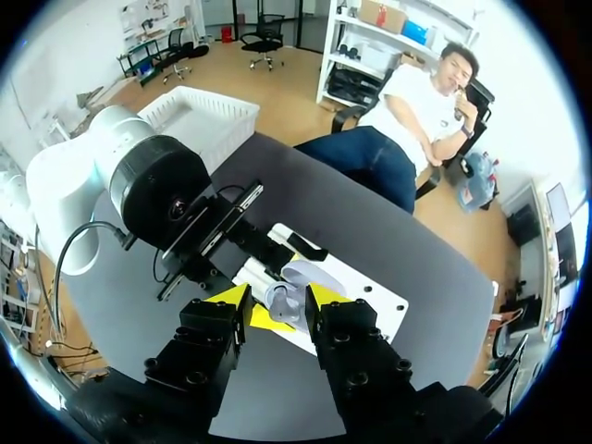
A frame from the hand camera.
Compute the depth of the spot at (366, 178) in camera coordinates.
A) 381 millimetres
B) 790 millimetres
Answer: B
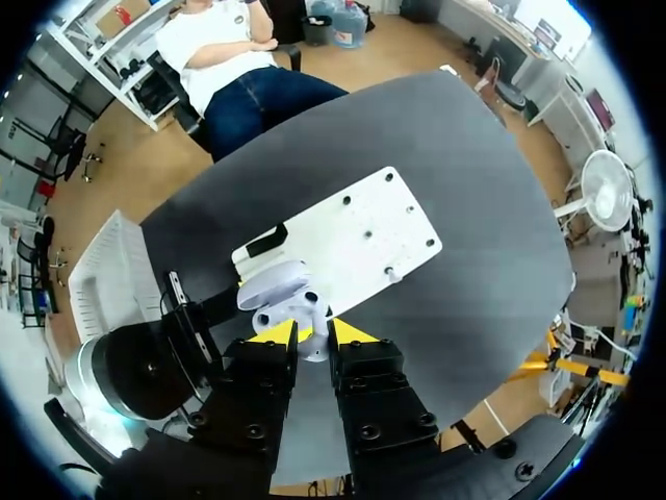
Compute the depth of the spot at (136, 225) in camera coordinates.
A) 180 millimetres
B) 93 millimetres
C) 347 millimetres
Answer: C
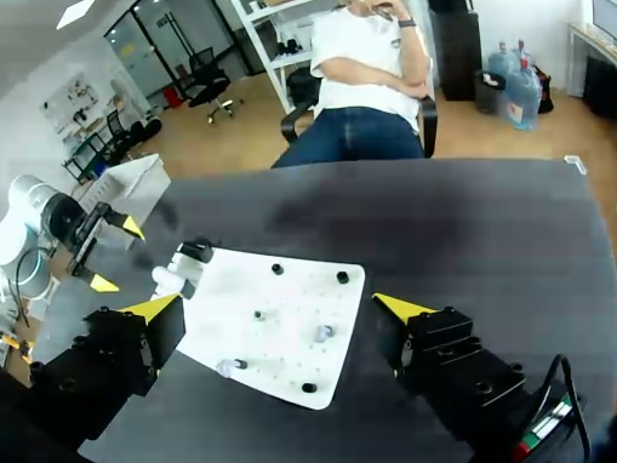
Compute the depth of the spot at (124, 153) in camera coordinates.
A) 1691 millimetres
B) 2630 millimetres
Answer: B
